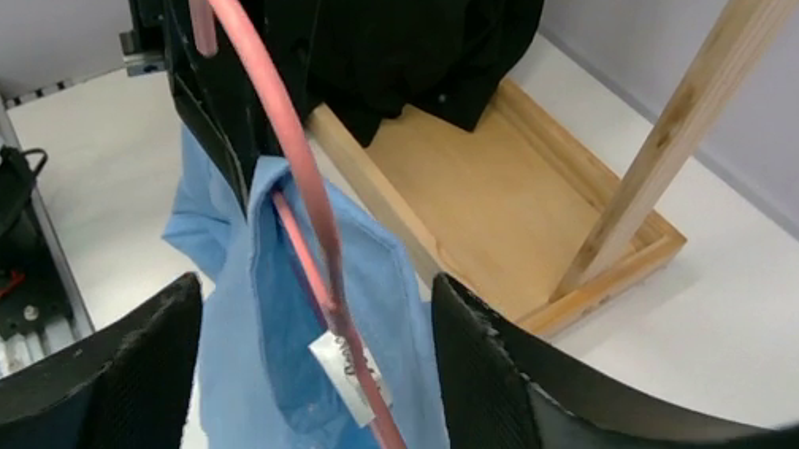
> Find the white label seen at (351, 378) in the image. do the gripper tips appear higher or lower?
higher
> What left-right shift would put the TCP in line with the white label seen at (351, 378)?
0.011 meters to the right
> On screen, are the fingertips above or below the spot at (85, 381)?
above
